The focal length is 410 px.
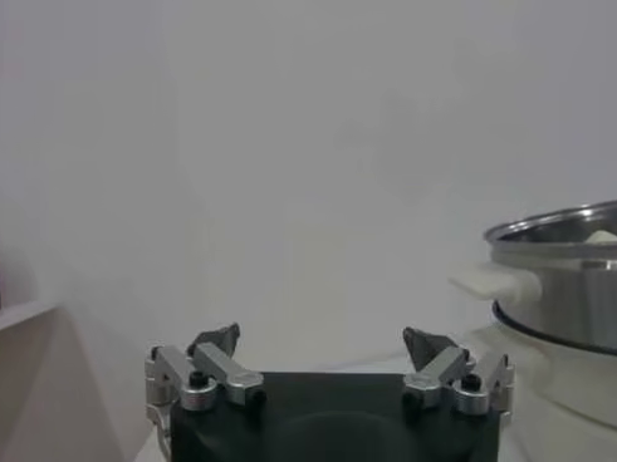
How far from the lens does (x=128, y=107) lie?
2.148 feet

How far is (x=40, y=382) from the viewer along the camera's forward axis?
710 millimetres

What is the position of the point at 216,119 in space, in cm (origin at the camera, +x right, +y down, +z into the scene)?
(-14.6, -17.7, 65.9)

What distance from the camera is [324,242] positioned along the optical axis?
685mm

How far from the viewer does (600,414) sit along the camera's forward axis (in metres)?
0.287

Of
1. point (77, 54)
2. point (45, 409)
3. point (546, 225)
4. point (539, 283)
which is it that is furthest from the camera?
point (45, 409)

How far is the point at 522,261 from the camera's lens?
1.050ft

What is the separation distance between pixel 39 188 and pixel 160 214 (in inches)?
7.89

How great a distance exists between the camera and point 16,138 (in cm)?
65.8

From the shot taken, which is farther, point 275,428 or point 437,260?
point 437,260

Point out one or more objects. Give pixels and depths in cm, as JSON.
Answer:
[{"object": "steamer", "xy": [607, 294], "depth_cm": 26.7}]

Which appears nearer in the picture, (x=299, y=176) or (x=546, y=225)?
(x=546, y=225)

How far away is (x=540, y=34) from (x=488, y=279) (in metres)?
0.535

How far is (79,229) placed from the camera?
26.63 inches

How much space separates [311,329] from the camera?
70.1cm

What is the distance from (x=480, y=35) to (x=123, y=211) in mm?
641

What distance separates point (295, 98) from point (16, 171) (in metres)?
0.468

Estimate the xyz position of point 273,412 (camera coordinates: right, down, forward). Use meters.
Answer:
(-0.012, 0.062, 0.140)
